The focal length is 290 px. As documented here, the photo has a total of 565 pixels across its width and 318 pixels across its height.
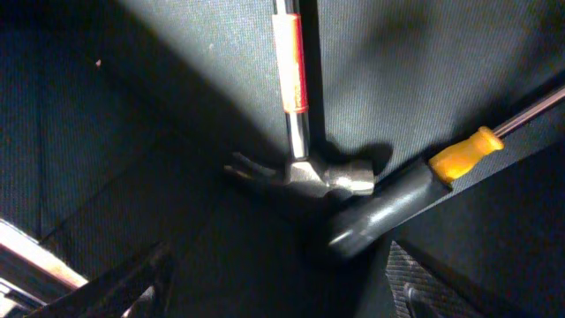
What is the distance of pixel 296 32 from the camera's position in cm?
10.1

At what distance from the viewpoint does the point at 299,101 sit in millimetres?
112

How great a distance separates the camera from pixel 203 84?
12.9 centimetres

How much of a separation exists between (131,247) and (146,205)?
1.8 cm

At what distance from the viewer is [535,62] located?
0.319 ft

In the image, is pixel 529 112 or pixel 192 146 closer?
pixel 529 112

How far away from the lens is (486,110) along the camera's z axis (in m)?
0.108

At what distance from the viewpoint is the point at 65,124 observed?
0.352 feet

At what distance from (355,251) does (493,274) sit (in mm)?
56

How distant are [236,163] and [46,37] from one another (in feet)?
0.324

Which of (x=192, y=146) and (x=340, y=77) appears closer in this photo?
(x=340, y=77)

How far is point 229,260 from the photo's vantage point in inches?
4.74

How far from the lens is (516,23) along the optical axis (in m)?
0.093

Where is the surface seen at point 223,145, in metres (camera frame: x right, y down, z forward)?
(-0.028, -0.006, 0.143)

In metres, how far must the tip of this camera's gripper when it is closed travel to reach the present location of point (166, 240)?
0.045

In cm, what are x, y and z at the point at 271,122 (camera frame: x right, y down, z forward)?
(-0.4, -1.6, 13.1)

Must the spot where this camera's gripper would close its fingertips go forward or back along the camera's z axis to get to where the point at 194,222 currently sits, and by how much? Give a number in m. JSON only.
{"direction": "forward", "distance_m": 0.025}

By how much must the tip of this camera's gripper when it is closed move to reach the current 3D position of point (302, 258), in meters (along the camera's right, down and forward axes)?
(0.012, 0.016, 0.051)

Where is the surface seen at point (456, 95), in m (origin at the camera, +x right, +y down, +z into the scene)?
(0.068, -0.024, 0.109)

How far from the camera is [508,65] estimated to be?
10.0 centimetres

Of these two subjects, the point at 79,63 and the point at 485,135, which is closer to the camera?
the point at 485,135

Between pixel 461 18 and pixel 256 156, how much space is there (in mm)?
98

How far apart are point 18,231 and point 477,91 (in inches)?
6.19

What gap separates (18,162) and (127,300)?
61 millimetres

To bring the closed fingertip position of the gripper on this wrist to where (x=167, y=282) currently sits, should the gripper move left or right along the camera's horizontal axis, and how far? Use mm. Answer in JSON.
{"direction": "left", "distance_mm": 35}
